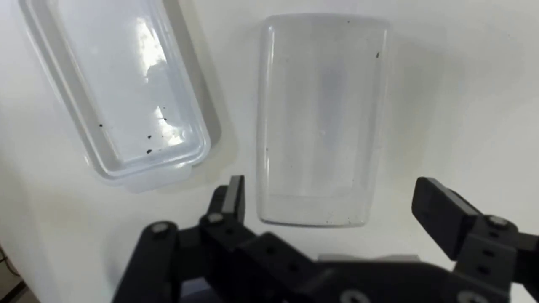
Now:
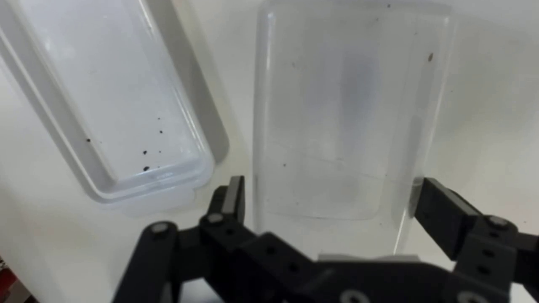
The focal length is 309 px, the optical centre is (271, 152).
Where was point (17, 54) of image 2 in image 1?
[50, 49]
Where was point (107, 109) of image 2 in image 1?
[121, 98]
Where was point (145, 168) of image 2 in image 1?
[148, 151]
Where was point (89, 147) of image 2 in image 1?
[101, 132]
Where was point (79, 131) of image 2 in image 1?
[94, 117]
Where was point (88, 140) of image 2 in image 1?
[101, 125]
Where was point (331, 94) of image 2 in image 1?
[304, 92]
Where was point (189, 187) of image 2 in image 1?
[187, 165]
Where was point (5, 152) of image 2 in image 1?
[21, 135]
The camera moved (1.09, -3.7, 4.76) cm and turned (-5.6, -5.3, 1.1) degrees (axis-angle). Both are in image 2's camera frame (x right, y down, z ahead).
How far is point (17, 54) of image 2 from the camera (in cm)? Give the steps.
In image 1: (50, 49)
Lens distortion: small
With the camera's turn undone = (50, 49) rotated by (5.6, 5.3, -1.1) degrees = (82, 26)
Disparity in x = 82 - 17 = 65 px
Pixels from centre = 82 - 271 = -189 px
Depth = (focal length * move right - pixels from centre * move ahead) / disparity = (309 * 1.09 - (-189) * 4.76) / 65 = (336.81 - (-899.64)) / 65 = 1236.45 / 65 = 19.0 cm
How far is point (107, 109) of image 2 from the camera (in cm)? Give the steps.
In image 1: (121, 98)
Lens distortion: small
With the camera's turn undone = (121, 98) rotated by (5.6, 5.3, -1.1) degrees = (151, 72)
Disparity in x = 151 - 107 = 44 px
Pixels from centre = 151 - 271 = -120 px
Depth = (focal length * move right - pixels from centre * move ahead) / disparity = (309 * 1.09 - (-120) * 4.76) / 44 = (336.81 - (-571.2)) / 44 = 908.01 / 44 = 20.6 cm
